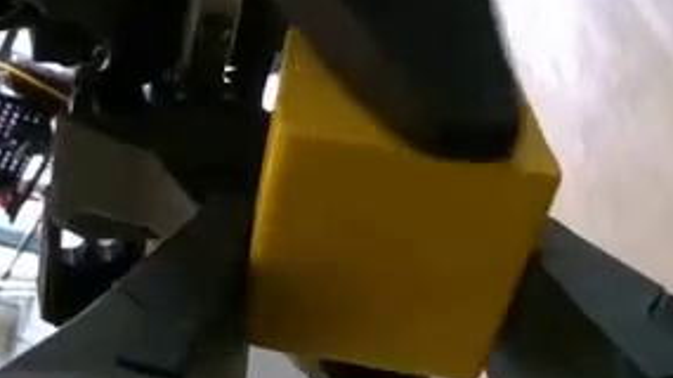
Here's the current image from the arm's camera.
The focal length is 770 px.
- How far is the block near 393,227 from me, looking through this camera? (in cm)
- It's roughly 8.4 cm from the lens.
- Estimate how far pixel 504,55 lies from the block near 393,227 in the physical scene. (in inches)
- The distance is about 0.9 in.
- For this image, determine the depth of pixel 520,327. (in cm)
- Estimated at 8.9 cm.
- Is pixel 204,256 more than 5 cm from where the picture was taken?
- Yes
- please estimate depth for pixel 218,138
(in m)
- The camera is 0.144 m from pixel 218,138.
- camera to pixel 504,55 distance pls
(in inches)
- 3.4 in, roughly.
